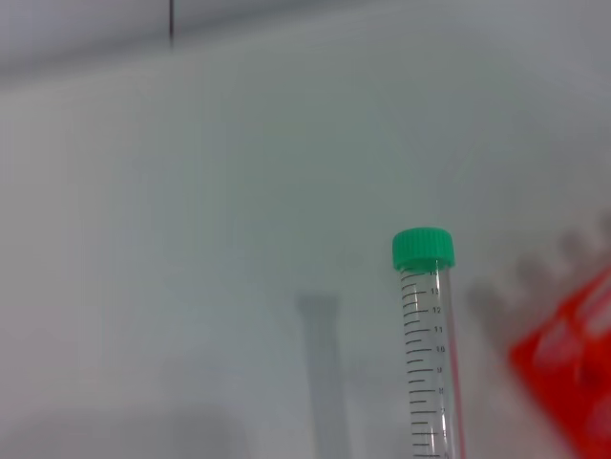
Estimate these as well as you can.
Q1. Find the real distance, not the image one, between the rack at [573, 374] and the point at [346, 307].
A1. Approx. 11.3 cm.

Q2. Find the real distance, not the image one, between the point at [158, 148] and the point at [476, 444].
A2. Approx. 22.3 cm.

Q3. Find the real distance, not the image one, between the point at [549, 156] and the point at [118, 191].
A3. Approx. 27.2 cm.

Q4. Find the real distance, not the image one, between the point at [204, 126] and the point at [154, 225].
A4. Approx. 7.3 cm.

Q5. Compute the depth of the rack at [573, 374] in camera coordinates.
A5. Approx. 28.2 cm.

